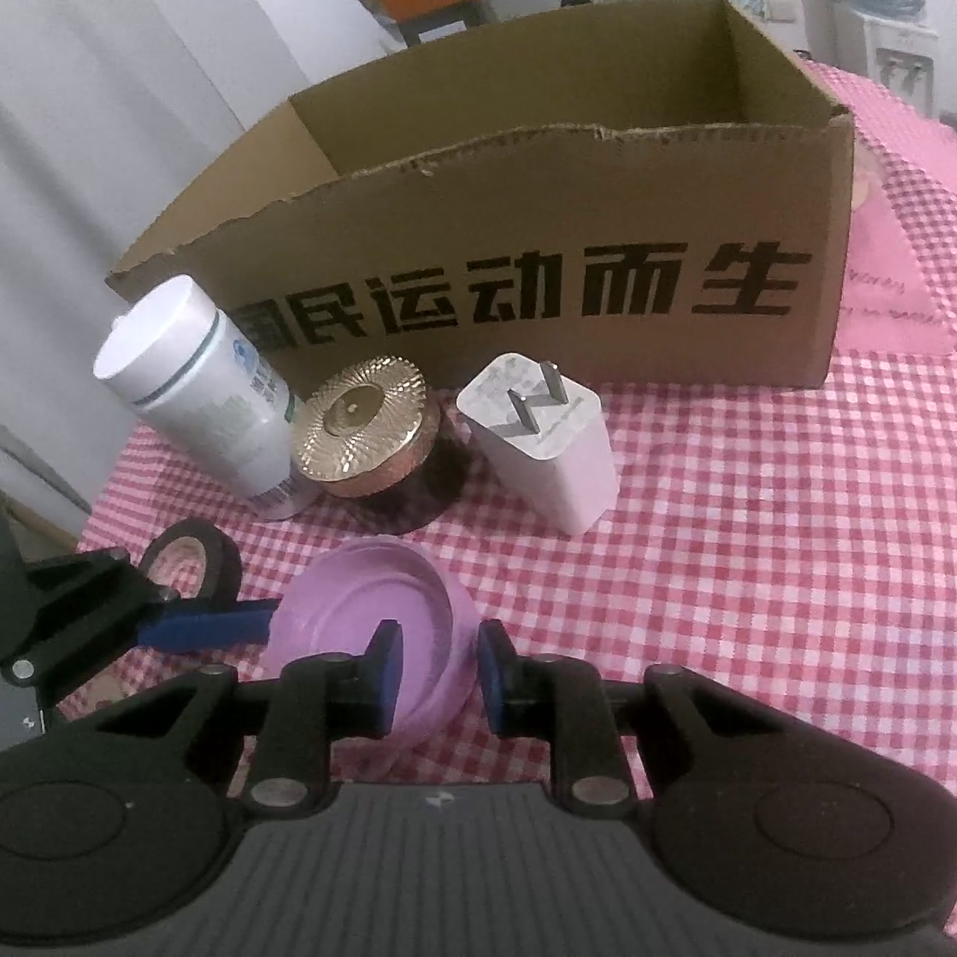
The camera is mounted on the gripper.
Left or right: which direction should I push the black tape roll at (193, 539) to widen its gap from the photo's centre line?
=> left
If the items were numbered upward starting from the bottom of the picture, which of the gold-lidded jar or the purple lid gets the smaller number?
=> the purple lid
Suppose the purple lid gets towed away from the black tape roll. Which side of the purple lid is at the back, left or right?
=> left
